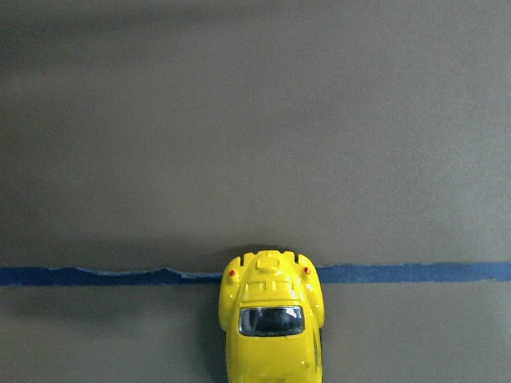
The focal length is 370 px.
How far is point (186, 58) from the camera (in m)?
0.164
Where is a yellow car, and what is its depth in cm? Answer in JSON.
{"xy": [270, 305], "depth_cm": 14.9}
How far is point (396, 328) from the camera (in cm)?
18.3
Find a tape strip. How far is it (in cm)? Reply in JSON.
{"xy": [497, 271], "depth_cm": 17.7}
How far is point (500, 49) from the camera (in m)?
0.159
